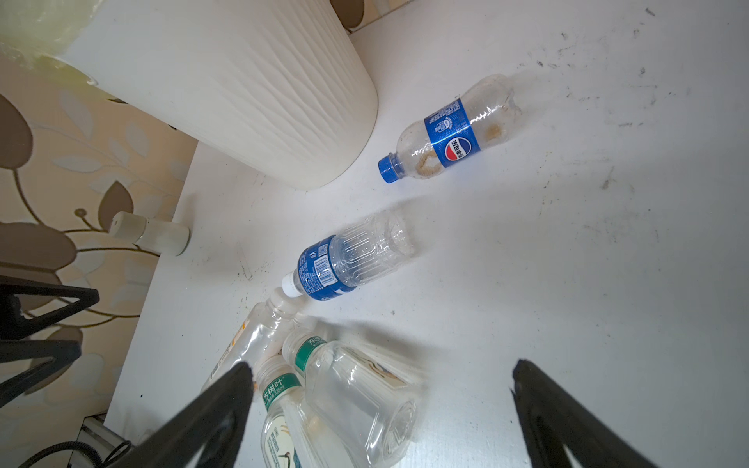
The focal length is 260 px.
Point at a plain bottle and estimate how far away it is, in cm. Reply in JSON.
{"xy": [474, 124], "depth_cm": 25.6}
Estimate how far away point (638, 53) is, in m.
0.254
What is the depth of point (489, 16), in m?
0.357
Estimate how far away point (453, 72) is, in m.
0.356
